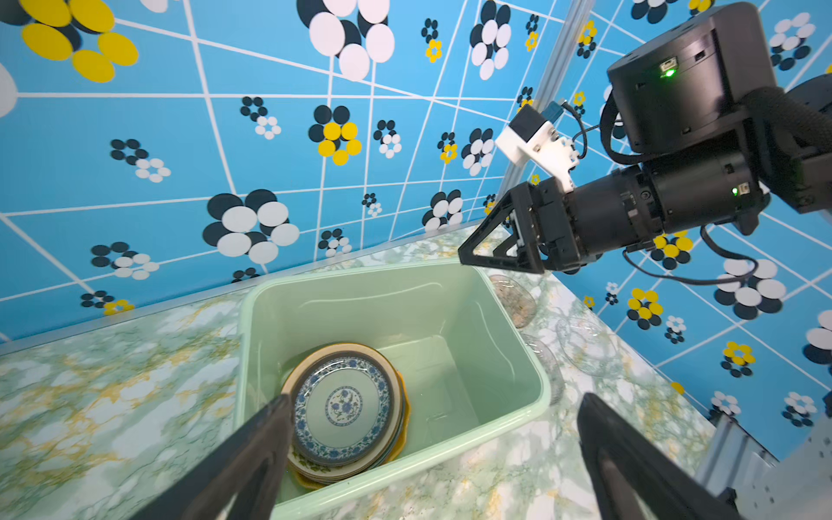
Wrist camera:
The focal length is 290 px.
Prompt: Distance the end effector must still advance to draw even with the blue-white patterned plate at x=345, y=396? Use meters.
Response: 0.248 m.

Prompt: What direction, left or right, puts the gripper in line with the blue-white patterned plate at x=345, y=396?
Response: Left.

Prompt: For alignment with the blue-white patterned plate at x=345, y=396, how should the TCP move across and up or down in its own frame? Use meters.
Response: Left 0.134 m, then down 0.321 m.

